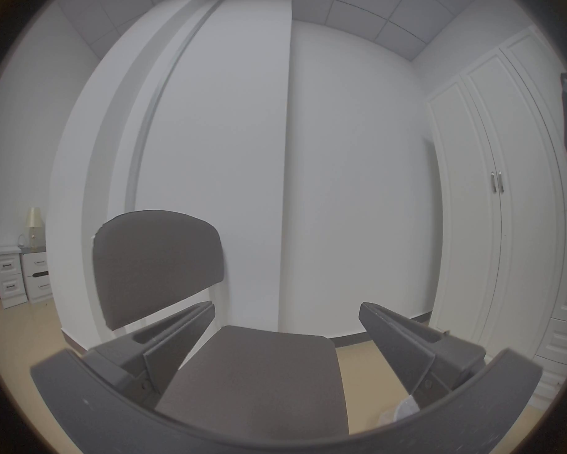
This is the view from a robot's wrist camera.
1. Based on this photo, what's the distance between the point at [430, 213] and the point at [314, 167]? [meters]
~0.996 m.
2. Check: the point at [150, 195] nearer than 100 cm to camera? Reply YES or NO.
YES.
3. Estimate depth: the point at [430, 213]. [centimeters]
~96.4 cm.
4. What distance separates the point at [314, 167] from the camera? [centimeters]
~85.3 cm.
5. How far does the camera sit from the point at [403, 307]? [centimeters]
~94.3 cm.
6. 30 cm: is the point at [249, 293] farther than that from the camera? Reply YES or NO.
YES.
